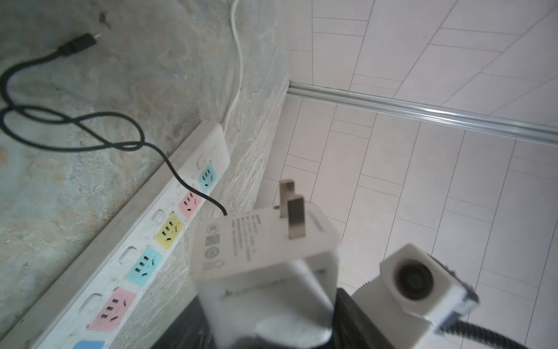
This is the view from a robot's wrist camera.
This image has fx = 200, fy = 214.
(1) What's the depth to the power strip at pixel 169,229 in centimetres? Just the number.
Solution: 24.1
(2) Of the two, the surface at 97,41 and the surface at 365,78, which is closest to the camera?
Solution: surface at 97,41
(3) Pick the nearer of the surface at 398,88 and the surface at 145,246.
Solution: surface at 145,246
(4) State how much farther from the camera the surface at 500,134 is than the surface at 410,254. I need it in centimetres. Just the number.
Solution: 42.2
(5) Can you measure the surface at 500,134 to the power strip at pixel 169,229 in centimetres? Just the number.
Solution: 87.3
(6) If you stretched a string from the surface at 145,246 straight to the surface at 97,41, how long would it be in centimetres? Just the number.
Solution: 17.6
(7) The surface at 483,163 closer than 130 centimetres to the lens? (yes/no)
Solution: yes
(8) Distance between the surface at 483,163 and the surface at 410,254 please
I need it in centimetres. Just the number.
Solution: 67.8
